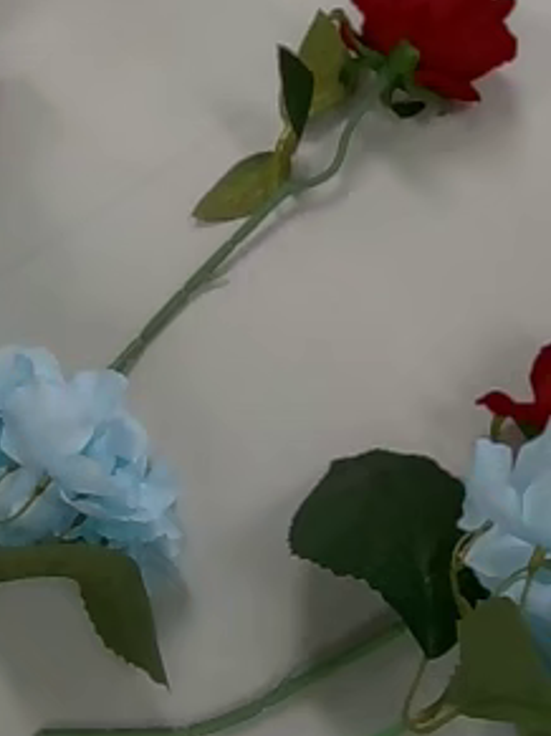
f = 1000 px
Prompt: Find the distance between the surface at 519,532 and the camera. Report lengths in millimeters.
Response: 316 mm

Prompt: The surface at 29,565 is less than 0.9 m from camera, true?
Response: yes

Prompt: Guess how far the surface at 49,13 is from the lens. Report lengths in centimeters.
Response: 61.5 cm

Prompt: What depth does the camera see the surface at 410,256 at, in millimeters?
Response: 483 mm

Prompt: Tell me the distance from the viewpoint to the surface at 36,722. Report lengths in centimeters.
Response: 41.8 cm

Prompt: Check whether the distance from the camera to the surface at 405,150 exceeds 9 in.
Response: yes

